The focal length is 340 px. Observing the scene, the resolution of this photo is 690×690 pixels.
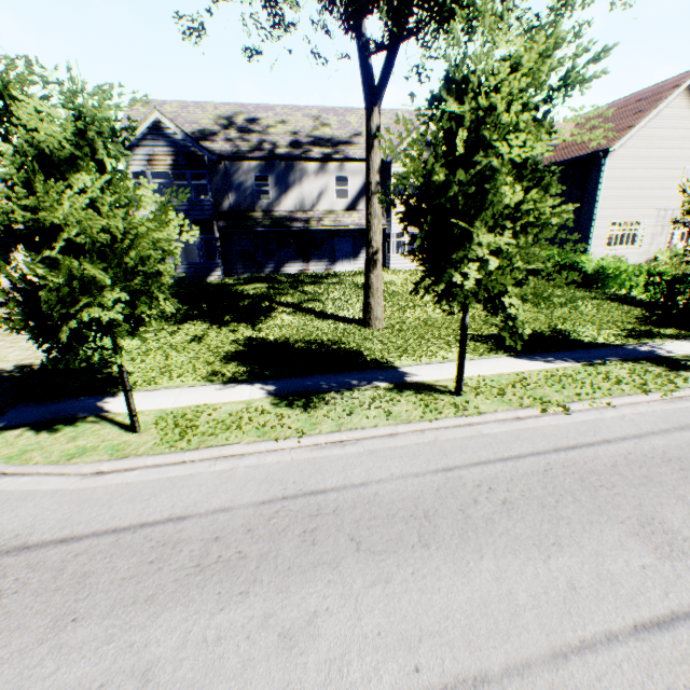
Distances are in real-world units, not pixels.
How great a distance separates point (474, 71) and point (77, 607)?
30.9 ft

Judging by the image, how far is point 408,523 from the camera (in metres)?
4.72

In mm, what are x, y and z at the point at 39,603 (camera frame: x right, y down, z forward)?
(-3364, 2842, 3797)

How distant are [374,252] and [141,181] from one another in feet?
26.4

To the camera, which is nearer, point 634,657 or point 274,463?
point 634,657

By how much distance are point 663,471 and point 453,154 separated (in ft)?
21.7

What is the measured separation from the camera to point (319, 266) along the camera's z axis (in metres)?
23.3

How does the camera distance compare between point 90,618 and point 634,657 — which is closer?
point 634,657

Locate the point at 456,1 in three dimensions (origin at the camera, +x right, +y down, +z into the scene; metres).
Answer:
(2.67, -8.22, 8.26)

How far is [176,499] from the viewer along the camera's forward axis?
528 cm

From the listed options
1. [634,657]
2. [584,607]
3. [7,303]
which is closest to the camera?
[634,657]

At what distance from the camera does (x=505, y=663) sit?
10.3 feet

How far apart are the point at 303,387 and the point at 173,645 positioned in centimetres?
583

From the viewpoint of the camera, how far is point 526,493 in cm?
521

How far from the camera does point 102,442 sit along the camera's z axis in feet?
21.8

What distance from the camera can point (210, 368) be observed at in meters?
10.1

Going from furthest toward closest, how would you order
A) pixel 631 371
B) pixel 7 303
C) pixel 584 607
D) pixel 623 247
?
pixel 623 247 > pixel 631 371 > pixel 7 303 > pixel 584 607

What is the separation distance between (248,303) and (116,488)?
1100 centimetres

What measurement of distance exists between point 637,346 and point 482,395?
7121 millimetres

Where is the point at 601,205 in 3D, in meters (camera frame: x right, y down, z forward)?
(16.42, -8.95, 22.12)

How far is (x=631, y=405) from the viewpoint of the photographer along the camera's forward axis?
7.73 meters

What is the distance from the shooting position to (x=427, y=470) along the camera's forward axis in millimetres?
5777

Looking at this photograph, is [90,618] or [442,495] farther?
[442,495]
